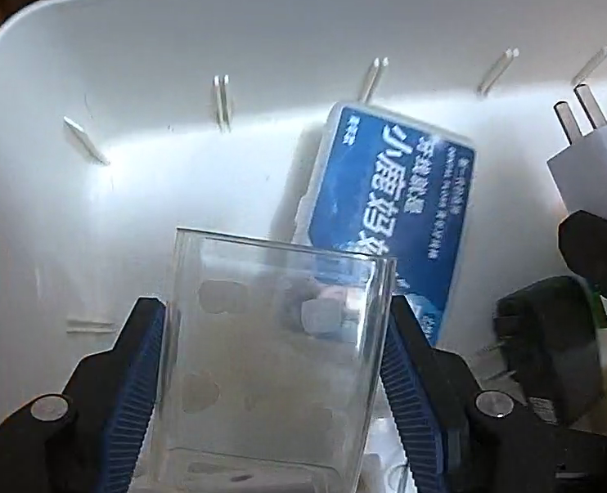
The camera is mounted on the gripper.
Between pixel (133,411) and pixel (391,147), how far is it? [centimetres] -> It's about 11.8 cm.
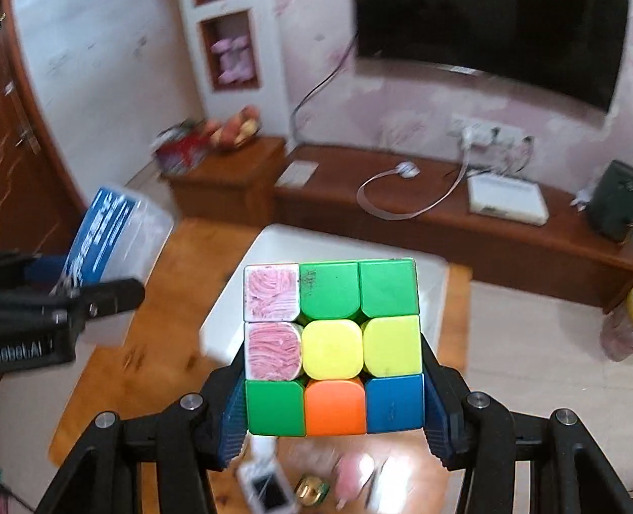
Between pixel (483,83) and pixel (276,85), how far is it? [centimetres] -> It's about 84.9 cm.
